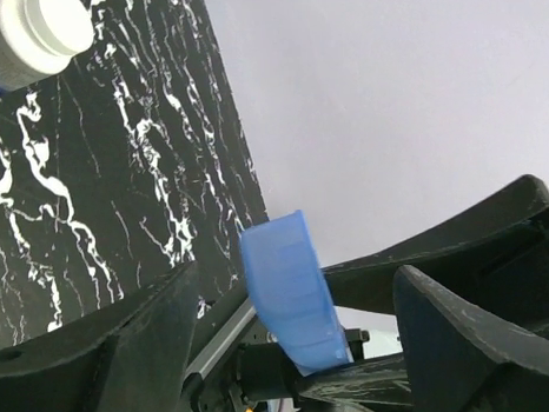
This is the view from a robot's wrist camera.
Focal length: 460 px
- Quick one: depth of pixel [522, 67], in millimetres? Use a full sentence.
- In this image, the depth of pixel [522, 67] is roughly 633 mm.
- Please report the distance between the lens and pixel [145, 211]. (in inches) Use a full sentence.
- The estimated depth of pixel [145, 211] from the camera is 17.5 in.
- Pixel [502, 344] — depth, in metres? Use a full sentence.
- In this image, the depth of pixel [502, 344] is roughly 0.079 m.
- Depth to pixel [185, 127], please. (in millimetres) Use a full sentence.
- In this image, the depth of pixel [185, 127] is roughly 550 mm.
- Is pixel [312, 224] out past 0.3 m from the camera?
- Yes.
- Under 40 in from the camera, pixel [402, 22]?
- Yes.
